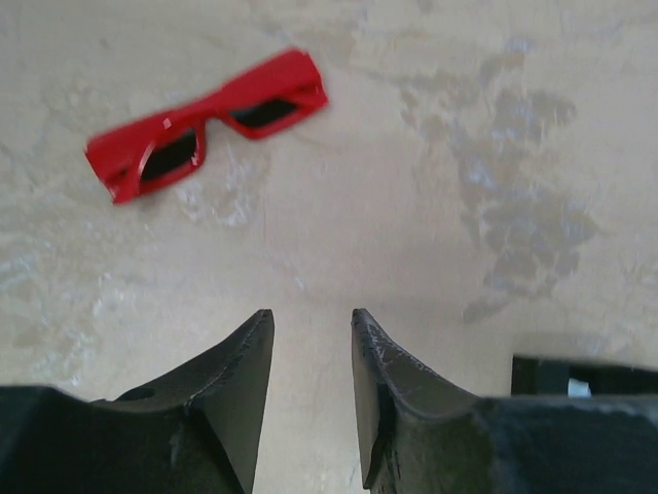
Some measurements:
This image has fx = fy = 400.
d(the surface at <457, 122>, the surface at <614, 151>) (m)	0.12
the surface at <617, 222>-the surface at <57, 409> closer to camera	surface at <57, 409>
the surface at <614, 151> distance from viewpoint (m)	0.28
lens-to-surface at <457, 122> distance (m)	0.27
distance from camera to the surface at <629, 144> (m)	0.28
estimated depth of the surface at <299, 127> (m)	0.26
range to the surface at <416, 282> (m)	0.26
